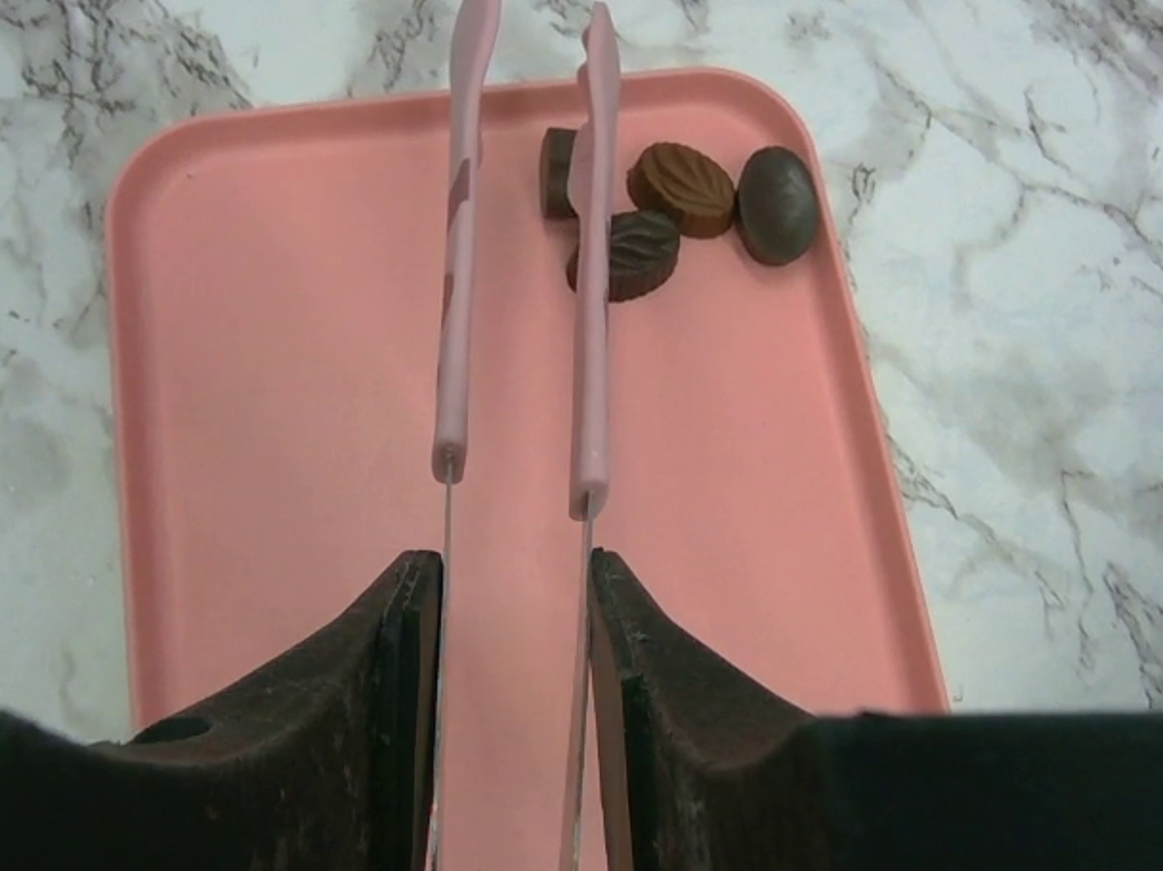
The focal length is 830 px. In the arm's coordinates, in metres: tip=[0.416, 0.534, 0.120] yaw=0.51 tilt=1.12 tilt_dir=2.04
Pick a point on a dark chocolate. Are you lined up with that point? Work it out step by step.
Dark chocolate: at (780, 209)
Going straight down, the gripper lands at: (501, 607)
Error right in the picture ≈ 0.084 m
Error up in the picture ≈ 0.117 m
Picture right, in the arm's axes = (cos(yaw), sin(yaw)) = (cos(0.51), sin(0.51)) = (0.873, 0.488)
Picture up, in the arm's axes = (-sin(yaw), cos(yaw)) = (-0.488, 0.873)
Move = error right × picture right + error up × picture up = 0.084 × (0.873, 0.488) + 0.117 × (-0.488, 0.873) = (0.016, 0.143) m
New position = tip + move = (0.416, 0.534) + (0.016, 0.143) = (0.432, 0.677) m
Length of the move = √(0.016² + 0.143²) = 0.144 m
Lined up (within 0.02 m)? 0.144 ≥ 0.02, so no
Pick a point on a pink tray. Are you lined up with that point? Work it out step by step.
Pink tray: at (279, 203)
Going straight down, the gripper lands at: (501, 607)
Error right in the picture ≈ -0.071 m
Error up in the picture ≈ 0.125 m
Picture right, in the arm's axes = (cos(yaw), sin(yaw)) = (cos(0.51), sin(0.51)) = (0.873, 0.488)
Picture up, in the arm's axes = (-sin(yaw), cos(yaw)) = (-0.488, 0.873)
Move = error right × picture right + error up × picture up = -0.071 × (0.873, 0.488) + 0.125 × (-0.488, 0.873) = (-0.123, 0.074) m
New position = tip + move = (0.416, 0.534) + (-0.123, 0.074) = (0.293, 0.608) m
Length of the move = √((-0.123)² + 0.074²) = 0.144 m
Lined up (within 0.02 m)? 0.144 ≥ 0.02, so no
